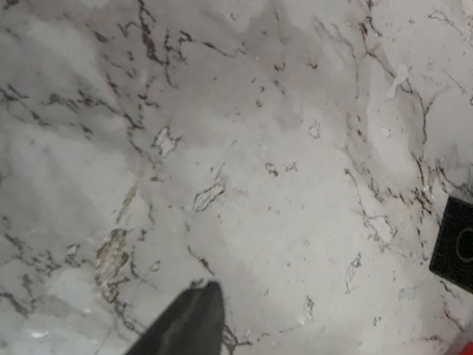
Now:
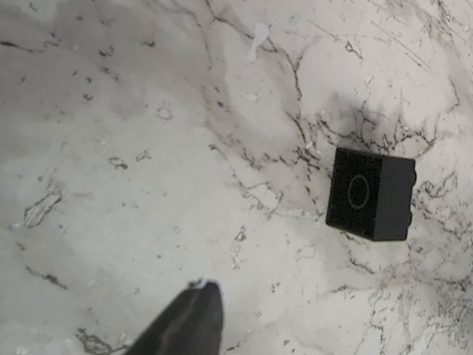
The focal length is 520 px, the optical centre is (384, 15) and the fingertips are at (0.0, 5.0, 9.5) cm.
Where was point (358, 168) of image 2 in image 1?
[469, 221]
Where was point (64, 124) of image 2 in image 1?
[237, 124]
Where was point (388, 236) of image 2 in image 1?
out of view
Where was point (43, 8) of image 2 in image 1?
[240, 19]
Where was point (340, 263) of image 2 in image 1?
[435, 312]
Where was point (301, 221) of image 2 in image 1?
[408, 261]
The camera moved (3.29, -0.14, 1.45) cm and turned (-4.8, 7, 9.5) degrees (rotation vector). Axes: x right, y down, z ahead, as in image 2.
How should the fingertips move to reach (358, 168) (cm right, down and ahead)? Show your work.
Match in image 1: (469, 221)
Lens distortion: small
With the camera's turn undone = (469, 221) rotated by (4.8, -7, -9.5) degrees = (431, 159)
Shift in x = 431 - 358 = 73 px
Pixels from centre = 431 - 384 = 47 px
Depth = (focal length * move right - pixels from centre * move ahead) / shift = (520 * 3.29 - 47 * 1.45) / 73 = (1710.8 - 68.15) / 73 = 1642.65 / 73 = 22.5 cm
Right of the camera ≈ -1.1 cm
Down from the camera ≈ 6.2 cm
Offset = (right, down, depth) - fingertips = (-1.1, 6.2, 22.5) - (0.0, 5.0, 9.5) = (-1.1, 1.2, 13.0) cm
Between the fingers? no
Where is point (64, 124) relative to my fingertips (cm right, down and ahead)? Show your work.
Match in image 1: (237, 124)
Lens distortion: small
With the camera's turn undone = (237, 124) rotated by (4.8, -7, -9.5) degrees = (186, 111)
Shift in x = 186 - 64 = 122 px
Pixels from centre = 186 - 384 = -198 px
Depth = (focal length * move right - pixels from centre * move ahead) / shift = (520 * 3.29 - (-198) * 1.45) / 122 = (1710.8 - (-287.1)) / 122 = 1997.9 / 122 = 16.4 cm
Right of the camera ≈ -10.1 cm
Down from the camera ≈ 3.2 cm
Offset = (right, down, depth) - fingertips = (-10.1, 3.2, 16.4) - (0.0, 5.0, 9.5) = (-10.1, -1.8, 6.9) cm
Between the fingers? no
